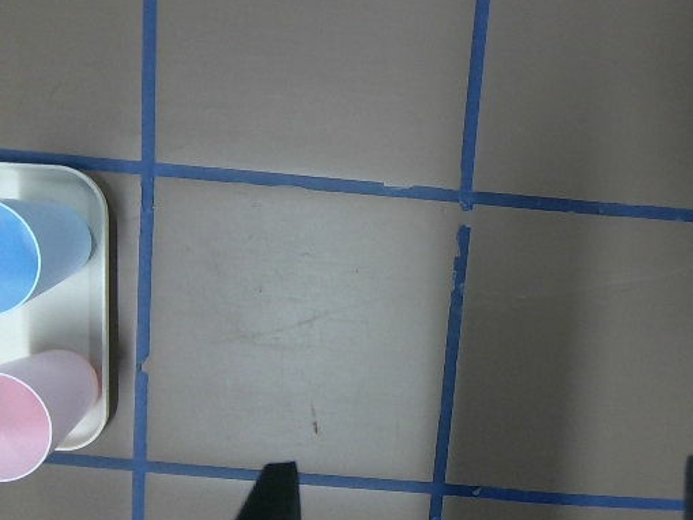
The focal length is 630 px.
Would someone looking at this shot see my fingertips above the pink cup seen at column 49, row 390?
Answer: No.
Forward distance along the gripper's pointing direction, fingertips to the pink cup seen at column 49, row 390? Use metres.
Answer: Roughly 0.260 m.
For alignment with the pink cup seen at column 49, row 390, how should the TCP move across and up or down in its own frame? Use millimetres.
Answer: Left: 280 mm; down: 71 mm.
